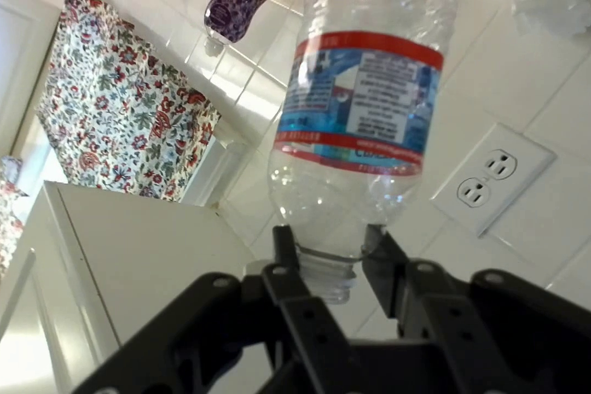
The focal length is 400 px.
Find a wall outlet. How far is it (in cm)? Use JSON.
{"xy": [507, 160], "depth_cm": 42.0}
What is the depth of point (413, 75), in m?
0.135
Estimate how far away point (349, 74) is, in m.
0.135
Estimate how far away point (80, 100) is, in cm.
110.7
